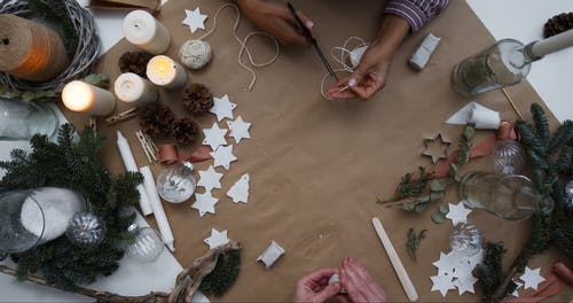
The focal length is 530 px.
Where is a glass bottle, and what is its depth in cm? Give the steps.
Position in the image: (503, 195)
Endpoints: (460, 185), (552, 207)
Apparent span = √((552 − 460)² + (207 − 185)²) = 95 px
Real span ≈ 14.6 cm
Distance from the camera = focal length × real span / apparent span = 530 × 14.6 / 95 = 81.5 cm
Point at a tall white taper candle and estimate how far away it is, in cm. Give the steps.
Position in the image: (133, 169)
Endpoints: (118, 131), (149, 214)
Apparent span = √((149 − 118)² + (214 − 131)²) = 89 px
Real span ≈ 14.8 cm
Distance from the camera = focal length × real span / apparent span = 530 × 14.8 / 89 = 88.1 cm
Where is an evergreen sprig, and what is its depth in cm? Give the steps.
Position in the image: (222, 274)
Endpoints: (206, 294), (240, 250)
Apparent span = √((240 − 206)² + (294 − 250)²) = 56 px
Real span ≈ 8.9 cm
Distance from the camera = focal length × real span / apparent span = 530 × 8.9 / 56 = 84.2 cm
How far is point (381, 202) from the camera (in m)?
0.888
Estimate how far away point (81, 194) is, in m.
0.845
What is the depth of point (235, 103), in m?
0.911
